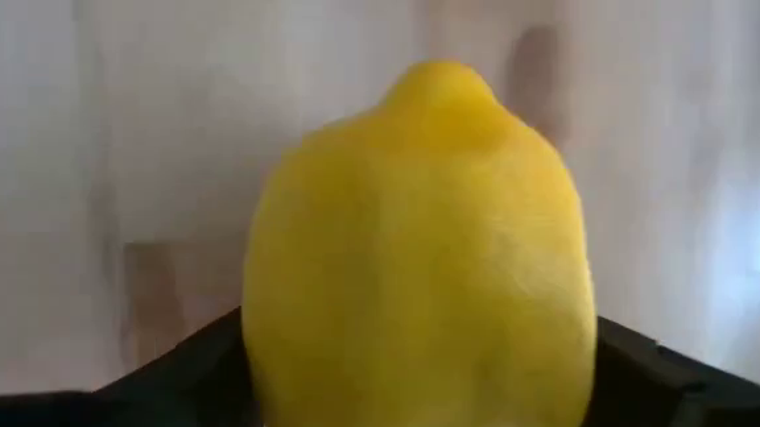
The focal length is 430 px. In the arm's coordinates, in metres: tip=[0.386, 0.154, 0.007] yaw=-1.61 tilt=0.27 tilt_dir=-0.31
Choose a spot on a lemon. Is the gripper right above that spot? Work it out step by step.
Lemon: at (420, 265)
Spot straight below the gripper: (413, 311)
Gap right in the picture ≈ -0.007 m
Gap up in the picture ≈ 0.019 m
Picture right, in the arm's axes = (cos(yaw), sin(yaw)) = (cos(-1.61), sin(-1.61)) = (-0.039, -0.999)
Picture up, in the arm's axes = (-sin(yaw), cos(yaw)) = (0.999, -0.039)
Move = gap right * picture right + gap up * picture up = -0.007 * (-0.039, -0.999) + 0.019 * (0.999, -0.039) = (0.019, 0.006) m
Goal = tip + move = (0.386, 0.154) + (0.019, 0.006) = (0.405, 0.160) m
Length of the move = sqrt(0.019^2 + 0.006^2) = 0.01992 m
Lined up (within 0.02 m)? 0.01992 < 0.02, so yes
